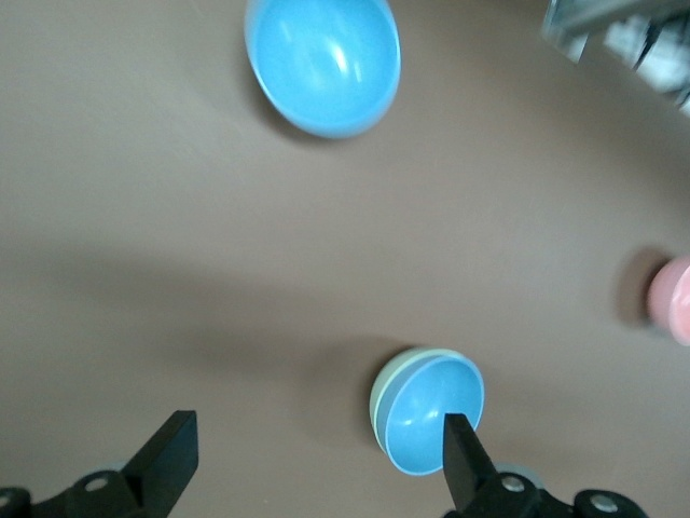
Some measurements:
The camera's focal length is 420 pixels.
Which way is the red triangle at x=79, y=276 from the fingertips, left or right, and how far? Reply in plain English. No red triangle in view, so I can't say.
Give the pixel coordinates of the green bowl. x=377, y=395
